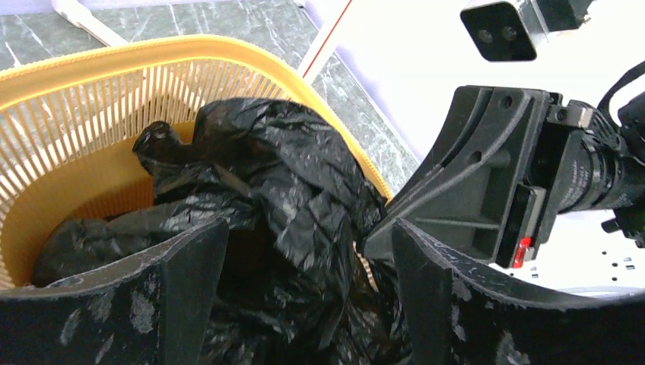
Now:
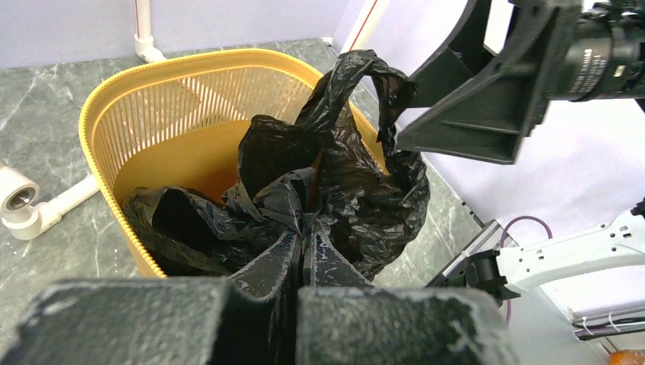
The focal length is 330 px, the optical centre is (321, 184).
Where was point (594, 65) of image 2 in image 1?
moved
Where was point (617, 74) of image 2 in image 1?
moved
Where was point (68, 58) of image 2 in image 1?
out of view
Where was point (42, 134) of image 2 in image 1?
out of view
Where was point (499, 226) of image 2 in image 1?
hidden
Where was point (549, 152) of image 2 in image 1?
hidden
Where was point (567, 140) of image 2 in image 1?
hidden
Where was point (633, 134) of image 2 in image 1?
hidden
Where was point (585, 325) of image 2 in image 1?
hidden
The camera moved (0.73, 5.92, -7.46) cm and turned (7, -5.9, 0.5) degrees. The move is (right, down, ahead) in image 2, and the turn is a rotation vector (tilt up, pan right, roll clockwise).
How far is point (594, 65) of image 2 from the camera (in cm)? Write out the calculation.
In image 1: it moved, so can't triangulate
Depth ≈ 20.9 cm
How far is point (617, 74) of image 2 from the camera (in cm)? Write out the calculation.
In image 1: it moved, so can't triangulate
Depth ≈ 21.2 cm
